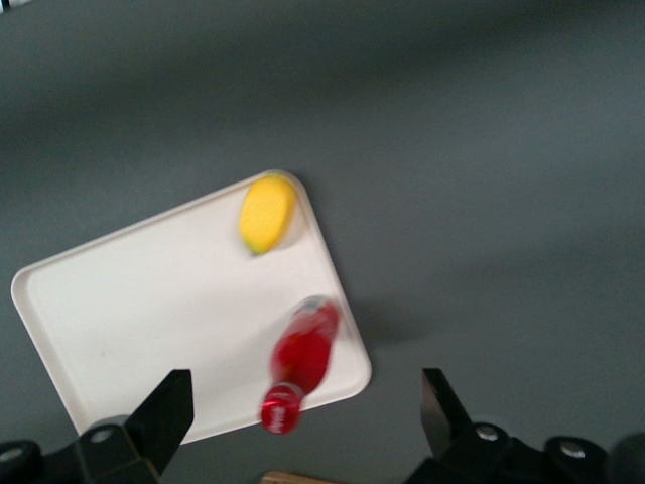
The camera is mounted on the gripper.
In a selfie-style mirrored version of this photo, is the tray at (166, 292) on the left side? no
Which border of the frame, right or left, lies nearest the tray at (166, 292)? left
